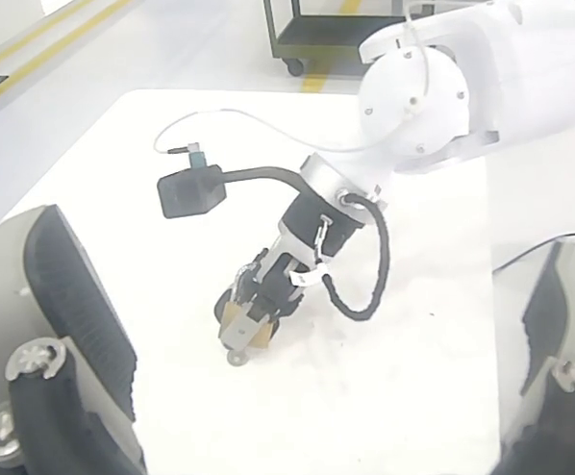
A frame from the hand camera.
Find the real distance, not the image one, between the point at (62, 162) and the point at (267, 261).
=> Approx. 44.4 cm.
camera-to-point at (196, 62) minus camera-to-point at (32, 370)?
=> Approx. 222.8 cm.
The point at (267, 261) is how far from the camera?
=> Approx. 37.3 cm.
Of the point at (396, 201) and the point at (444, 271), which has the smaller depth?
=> The point at (444, 271).
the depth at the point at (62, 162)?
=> Approx. 67.3 cm.
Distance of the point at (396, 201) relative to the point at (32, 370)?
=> Approx. 48.2 cm.
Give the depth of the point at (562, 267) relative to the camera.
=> Approx. 10.2 cm.
